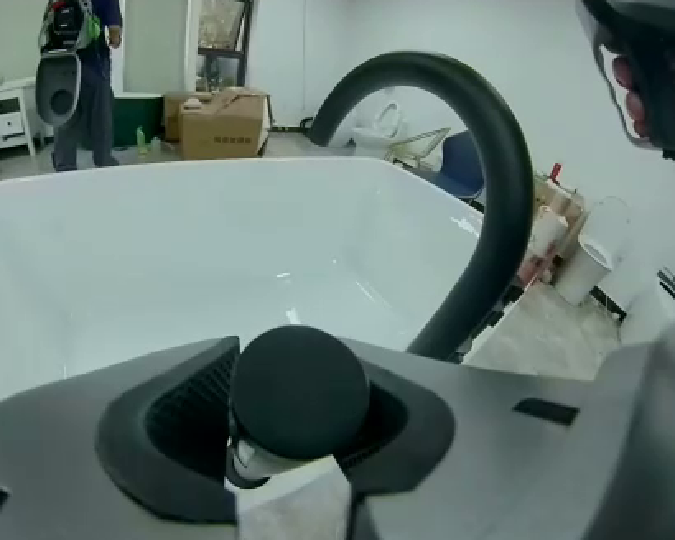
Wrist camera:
How far off is the point at (x=297, y=140) from the point at (x=65, y=292)?
A. 7.08 m
B. 33.77 m
C. 15.46 m
D. 3.24 m
D
How far off is the point at (x=430, y=160) from the point at (x=267, y=53)?
A. 2.53 m
B. 3.62 m
A
How far off is the point at (x=333, y=68) from the point at (x=153, y=15)?
A. 1.25 m
B. 2.66 m
C. 12.00 m
D. 5.65 m
B
How do the point at (x=204, y=114) and the point at (x=297, y=140) compare, which is closer to the camera?
A. the point at (x=204, y=114)
B. the point at (x=297, y=140)
A
The point at (x=267, y=53) closer than 1.6 m to the lens?
A. No
B. Yes
A
please estimate depth for the point at (x=153, y=15)
A. 0.42 m
B. 2.34 m
C. 1.31 m
D. 0.74 m
C
Give me the depth of the point at (x=430, y=160).
A. 5.95 m
B. 2.55 m
C. 3.90 m
B
